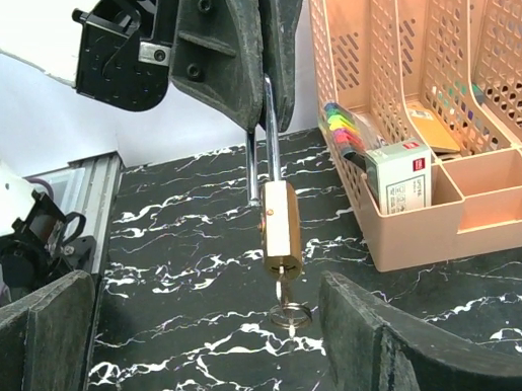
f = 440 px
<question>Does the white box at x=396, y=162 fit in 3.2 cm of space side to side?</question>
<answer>no</answer>
